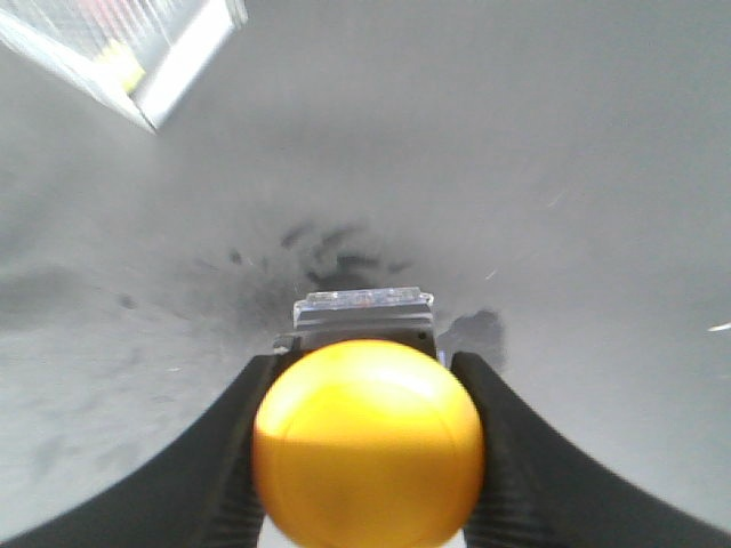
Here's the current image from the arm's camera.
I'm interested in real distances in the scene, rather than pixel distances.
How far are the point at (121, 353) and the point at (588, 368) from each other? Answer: roughly 0.249m
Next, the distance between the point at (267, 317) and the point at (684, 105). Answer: They're about 0.285m apart.
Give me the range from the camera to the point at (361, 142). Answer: It's 0.340m away.
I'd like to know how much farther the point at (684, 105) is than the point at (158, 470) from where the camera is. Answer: Looks like 0.278m.
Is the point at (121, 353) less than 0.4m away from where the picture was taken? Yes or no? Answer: yes
